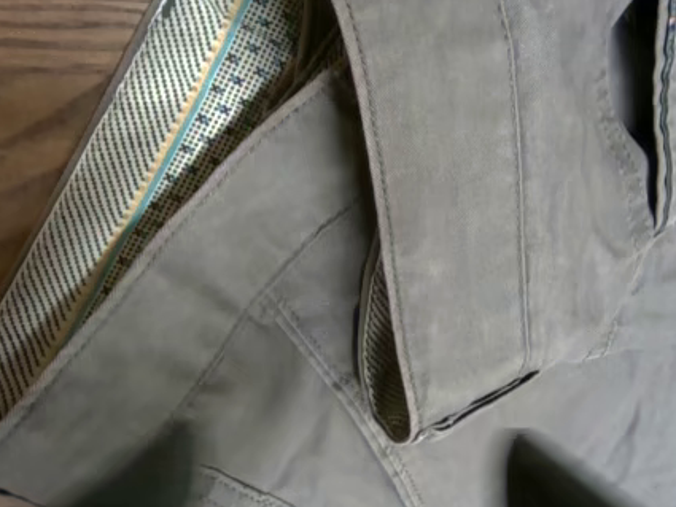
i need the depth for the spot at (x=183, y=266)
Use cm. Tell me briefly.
About 14.3 cm from the camera.

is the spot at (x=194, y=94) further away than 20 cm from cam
no

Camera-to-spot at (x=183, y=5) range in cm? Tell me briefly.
The camera is 15.1 cm from the spot at (x=183, y=5).

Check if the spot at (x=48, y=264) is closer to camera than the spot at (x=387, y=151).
no

